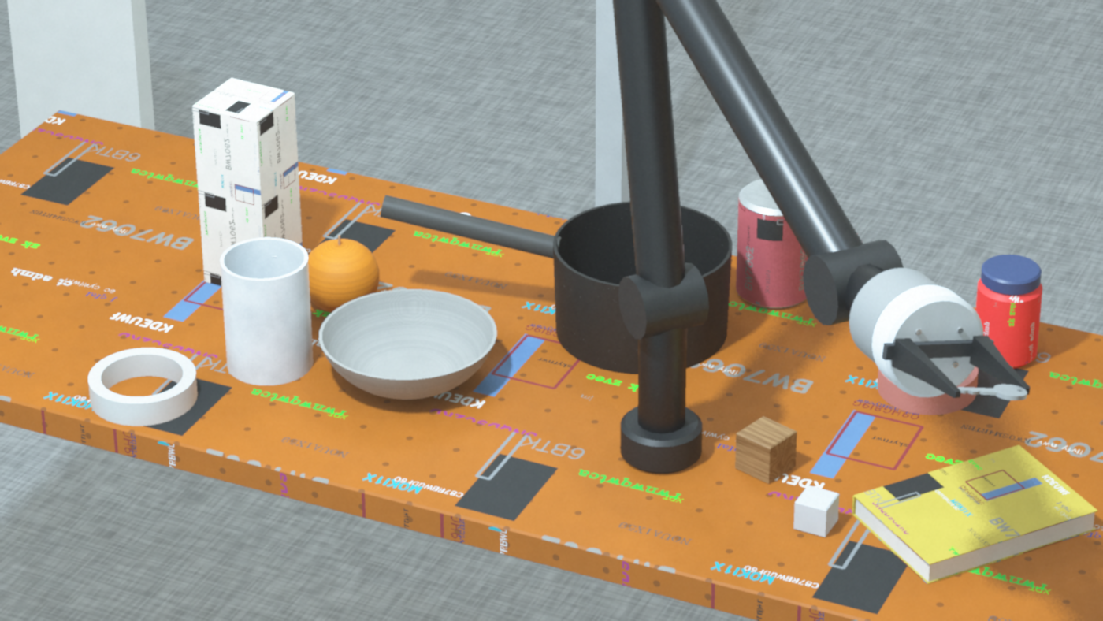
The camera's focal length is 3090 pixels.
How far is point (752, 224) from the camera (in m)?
2.962
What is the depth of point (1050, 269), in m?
4.586
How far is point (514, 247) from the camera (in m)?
2.934
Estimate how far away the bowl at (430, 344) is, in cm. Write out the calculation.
True span ≈ 16.2 cm
Endpoints: (320, 344), (493, 344)
Apparent span = 493 − 320 = 173 px
Distance from the camera = focal length × true span ÷ apparent span = 3090 × 16.2 ÷ 173 = 289.4 cm
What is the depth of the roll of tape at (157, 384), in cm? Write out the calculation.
True span ≈ 9.8 cm
Endpoints: (89, 390), (195, 382)
Apparent span = √((195 − 89)² + (390 − 382)²) = 106 px
Distance from the camera = focal length × true span ÷ apparent span = 3090 × 9.8 ÷ 106 = 285.7 cm
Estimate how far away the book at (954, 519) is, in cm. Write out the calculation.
True span ≈ 17.8 cm
Endpoints: (882, 542), (1068, 485)
Apparent span = √((1068 − 882)² + (542 − 485)²) = 195 px
Distance from the camera = focal length × true span ÷ apparent span = 3090 × 17.8 ÷ 195 = 282.1 cm
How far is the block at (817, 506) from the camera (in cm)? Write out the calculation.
True span ≈ 3.9 cm
Endpoints: (810, 533), (822, 490)
Apparent span = √((822 − 810)² + (533 − 490)²) = 45 px
Distance from the camera = focal length × true span ÷ apparent span = 3090 × 3.9 ÷ 45 = 267.8 cm
